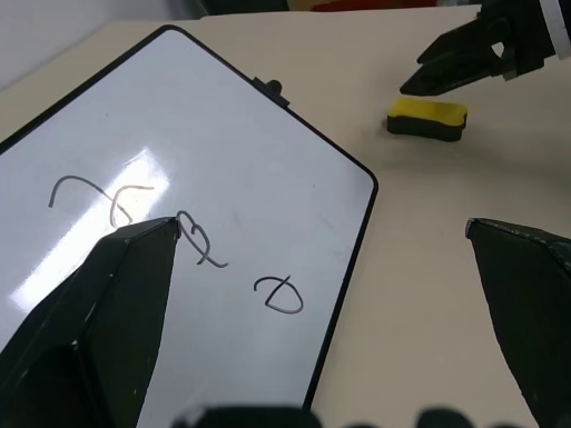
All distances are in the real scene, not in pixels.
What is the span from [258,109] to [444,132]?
16.8 centimetres

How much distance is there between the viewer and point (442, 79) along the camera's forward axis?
0.340 metres

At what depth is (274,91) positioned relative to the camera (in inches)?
13.00

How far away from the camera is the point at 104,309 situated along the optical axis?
6.5 centimetres

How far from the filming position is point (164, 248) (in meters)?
0.094

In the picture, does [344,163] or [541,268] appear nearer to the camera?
[541,268]

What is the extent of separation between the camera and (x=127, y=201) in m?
0.232

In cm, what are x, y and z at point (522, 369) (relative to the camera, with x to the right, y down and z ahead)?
(4.4, 2.9, 8.1)

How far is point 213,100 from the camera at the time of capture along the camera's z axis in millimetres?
296

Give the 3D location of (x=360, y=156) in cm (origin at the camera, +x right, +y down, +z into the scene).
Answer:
(6.5, -5.1, 38.5)

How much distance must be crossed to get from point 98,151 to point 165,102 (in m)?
0.059

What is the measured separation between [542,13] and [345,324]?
0.771 feet

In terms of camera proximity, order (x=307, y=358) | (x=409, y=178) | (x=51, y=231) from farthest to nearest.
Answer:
(x=409, y=178) → (x=307, y=358) → (x=51, y=231)

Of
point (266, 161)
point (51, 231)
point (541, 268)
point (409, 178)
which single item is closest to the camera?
point (541, 268)

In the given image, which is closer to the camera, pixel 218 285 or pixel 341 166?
pixel 218 285

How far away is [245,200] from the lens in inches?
10.63

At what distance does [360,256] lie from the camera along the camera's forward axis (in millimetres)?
306

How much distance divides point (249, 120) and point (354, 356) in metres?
0.167

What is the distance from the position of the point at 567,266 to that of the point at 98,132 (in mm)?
235

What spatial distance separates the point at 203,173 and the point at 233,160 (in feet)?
0.082

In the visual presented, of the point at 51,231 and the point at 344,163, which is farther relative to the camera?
the point at 344,163

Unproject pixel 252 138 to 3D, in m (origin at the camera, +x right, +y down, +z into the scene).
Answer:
(-0.023, -0.051, 0.297)

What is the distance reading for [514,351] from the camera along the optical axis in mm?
84
